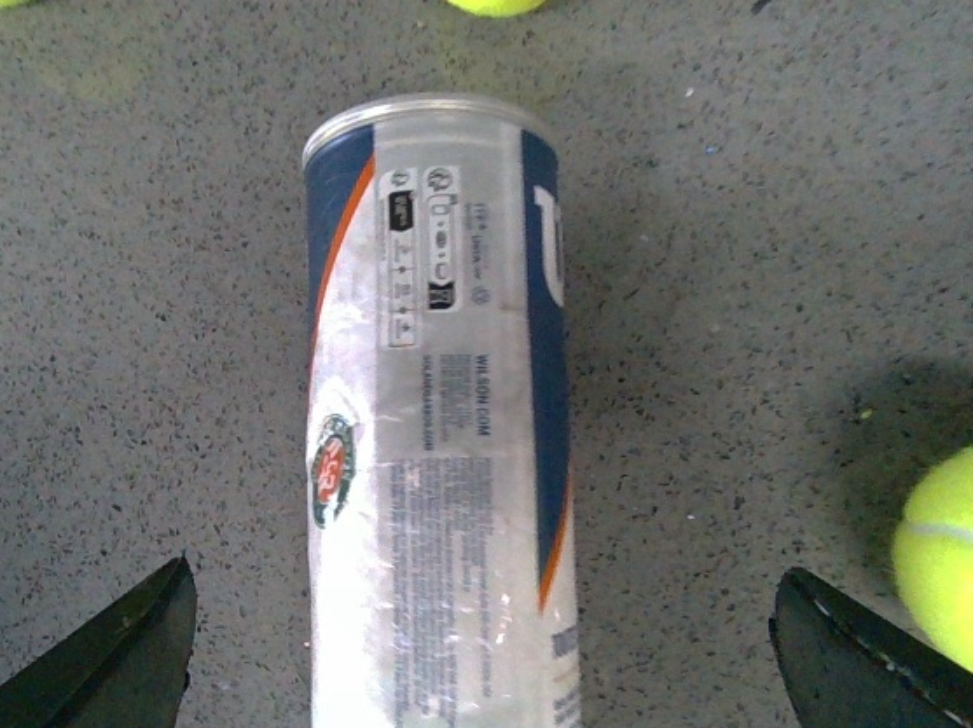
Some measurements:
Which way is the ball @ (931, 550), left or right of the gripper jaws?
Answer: right
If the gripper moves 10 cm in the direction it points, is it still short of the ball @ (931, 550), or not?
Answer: no
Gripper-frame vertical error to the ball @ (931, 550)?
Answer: 4.4 cm down
